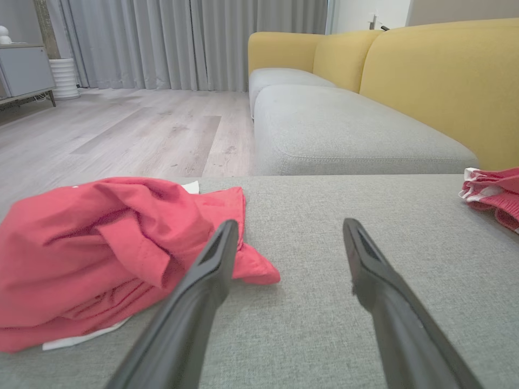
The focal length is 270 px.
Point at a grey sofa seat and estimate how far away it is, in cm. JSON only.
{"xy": [328, 133], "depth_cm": 66.4}
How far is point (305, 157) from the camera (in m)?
0.60
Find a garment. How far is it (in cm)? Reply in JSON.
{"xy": [97, 243], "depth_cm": 14.9}
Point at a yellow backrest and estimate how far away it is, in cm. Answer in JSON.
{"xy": [518, 84], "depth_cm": 63.1}
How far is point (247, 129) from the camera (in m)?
1.89
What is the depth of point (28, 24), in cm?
220.4
